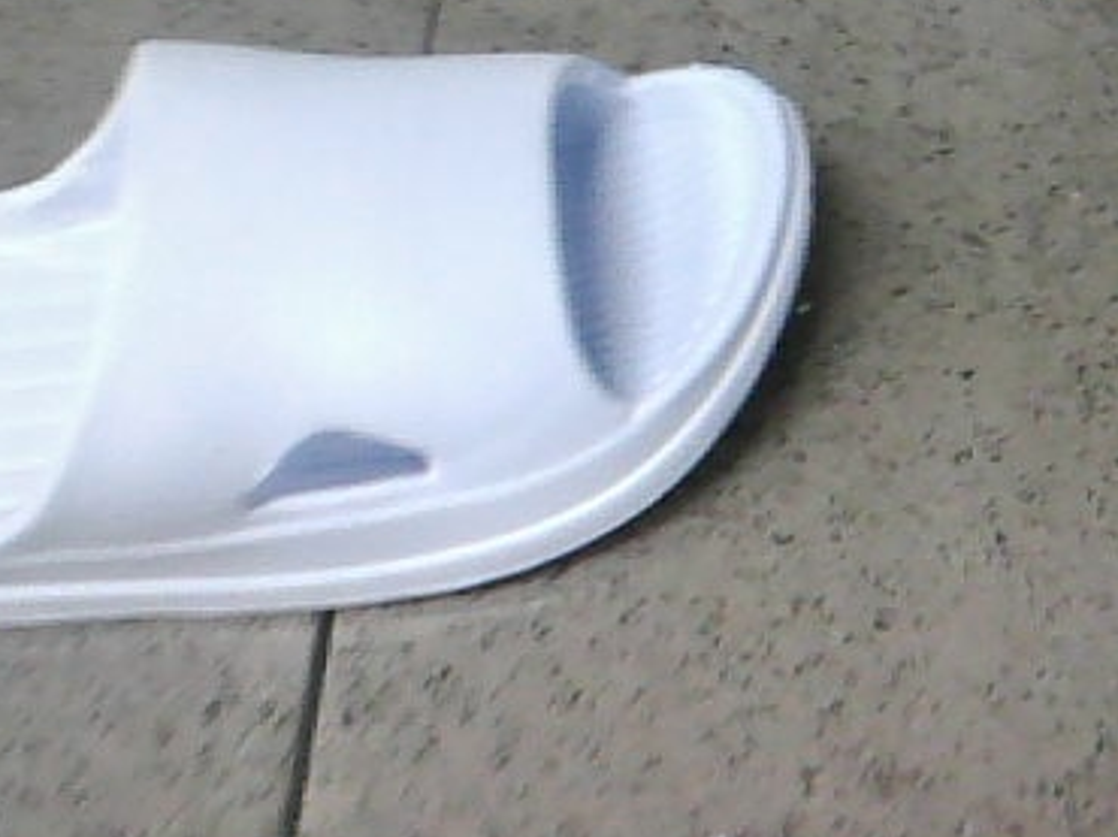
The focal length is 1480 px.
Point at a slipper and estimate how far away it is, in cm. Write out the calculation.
Position in the image: (333, 333)
Opposite edges: (296, 57), (325, 606)
Apparent span = √((325 − 296)² + (606 − 57)²) = 550 px
Real span ≈ 10.5 cm
Distance = focal length × real span ÷ apparent span = 1480 × 10.5 ÷ 550 = 28.3 cm
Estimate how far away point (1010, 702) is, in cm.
26.0
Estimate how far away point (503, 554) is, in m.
0.271
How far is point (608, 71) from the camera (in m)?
0.303
